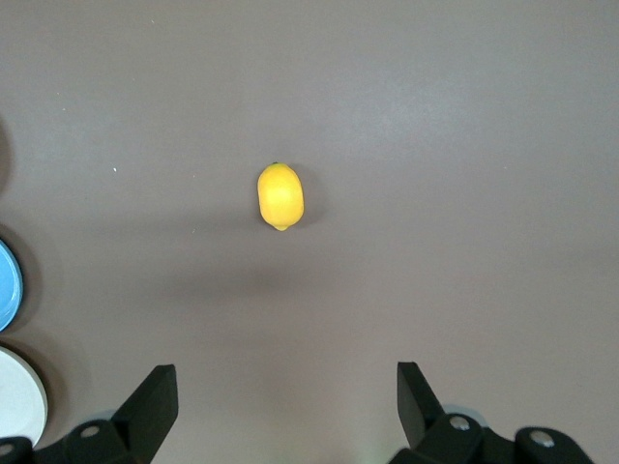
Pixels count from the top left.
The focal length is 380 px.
What's the camera depth reading for the table at (x=285, y=392), in inches? A rough figure will do. Number only. 24
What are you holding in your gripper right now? Nothing, the gripper is empty.
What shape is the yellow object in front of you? It is oval, with a small nub at one end.
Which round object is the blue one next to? The blue round object is next to a white round object.
